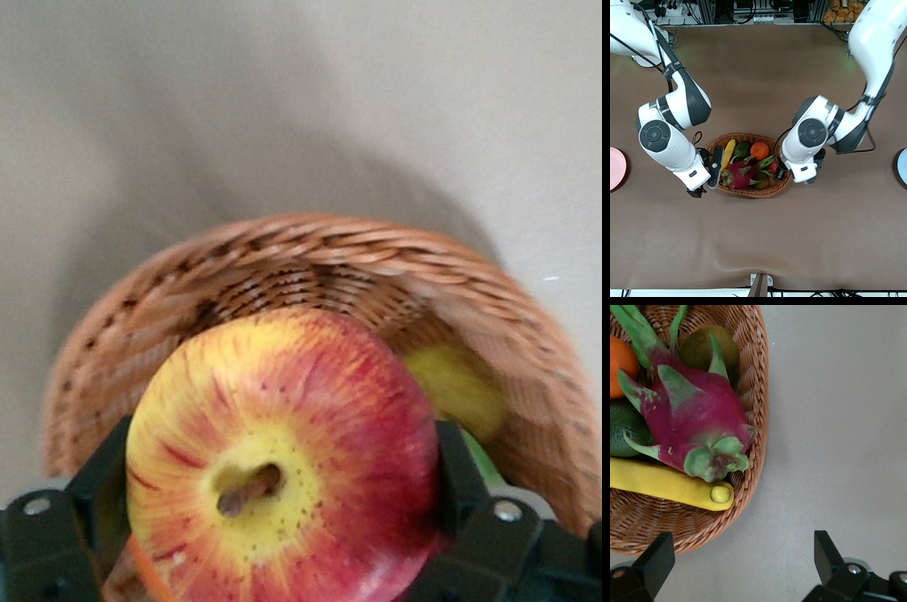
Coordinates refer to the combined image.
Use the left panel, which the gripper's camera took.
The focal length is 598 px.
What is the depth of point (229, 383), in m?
0.119
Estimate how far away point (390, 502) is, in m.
0.116
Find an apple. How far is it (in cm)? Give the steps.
Position in the image: (280, 456)
Opposite edges: (126, 455), (438, 455)
Span in pixels = 438 - 126 = 312 px
Physical span ≈ 6.5 cm
Depth = focal length * physical span / span in pixels = 598 * 6.5 / 312 = 12.5 cm
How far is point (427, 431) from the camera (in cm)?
12.6
